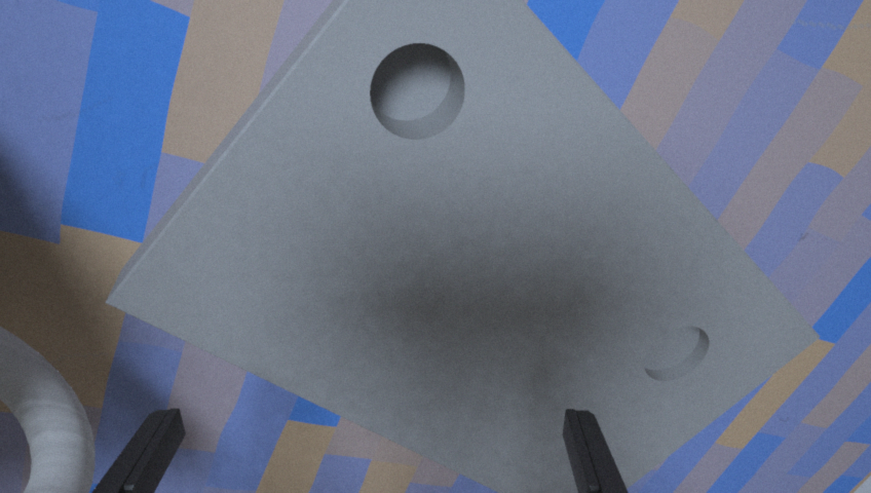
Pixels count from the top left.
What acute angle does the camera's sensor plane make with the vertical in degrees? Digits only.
58

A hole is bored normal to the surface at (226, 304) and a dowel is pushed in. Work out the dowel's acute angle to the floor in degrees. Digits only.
90

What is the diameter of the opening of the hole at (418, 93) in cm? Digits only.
2

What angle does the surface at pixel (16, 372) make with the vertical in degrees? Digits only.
43

